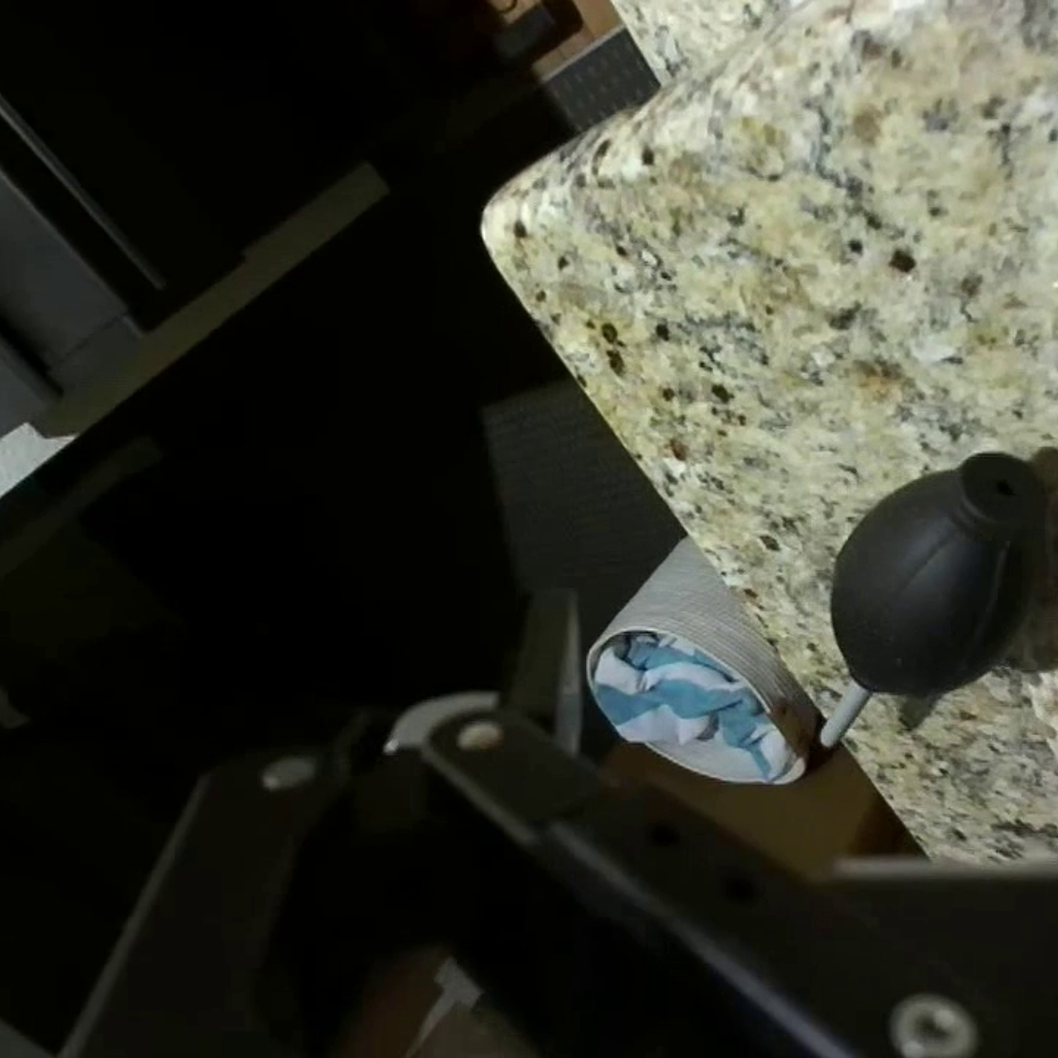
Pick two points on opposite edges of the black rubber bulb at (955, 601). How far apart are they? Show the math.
Actual size ≈ 4.9 cm
Endpoints: (833, 573), (1024, 618)
Size in the image = sqrt((1024 - 833)^2 + (618 - 573)^2) = 196 px
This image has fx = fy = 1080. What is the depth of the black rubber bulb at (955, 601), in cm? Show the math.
Depth = focal length * actual size / size in the image = 1080 * 4.9 / 196 = 27.0 cm
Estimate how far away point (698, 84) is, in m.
0.27
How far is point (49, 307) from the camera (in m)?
1.02
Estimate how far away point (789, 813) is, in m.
1.99
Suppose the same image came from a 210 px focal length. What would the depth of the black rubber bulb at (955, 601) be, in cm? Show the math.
Depth = focal length * actual size / size in the image = 210 * 4.9 / 196 = 5.2 cm
